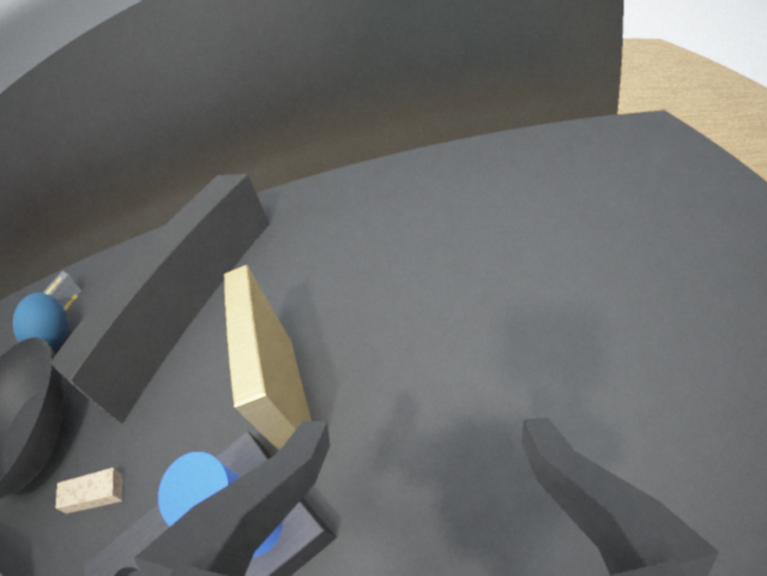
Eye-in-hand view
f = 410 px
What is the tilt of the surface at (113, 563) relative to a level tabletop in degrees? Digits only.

0

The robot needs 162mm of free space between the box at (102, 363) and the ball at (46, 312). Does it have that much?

no

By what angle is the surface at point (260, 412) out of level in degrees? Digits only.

90

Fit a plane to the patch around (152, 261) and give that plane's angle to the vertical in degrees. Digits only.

89

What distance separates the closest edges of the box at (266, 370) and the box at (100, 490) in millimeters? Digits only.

135

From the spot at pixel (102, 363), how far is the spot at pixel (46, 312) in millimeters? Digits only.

153

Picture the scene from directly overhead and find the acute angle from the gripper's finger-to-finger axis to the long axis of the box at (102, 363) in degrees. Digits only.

71

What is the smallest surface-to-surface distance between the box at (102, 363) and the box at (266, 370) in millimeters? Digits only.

93

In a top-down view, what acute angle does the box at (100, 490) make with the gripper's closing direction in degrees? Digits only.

21

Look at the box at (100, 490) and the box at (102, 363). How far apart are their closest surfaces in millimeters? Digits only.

43

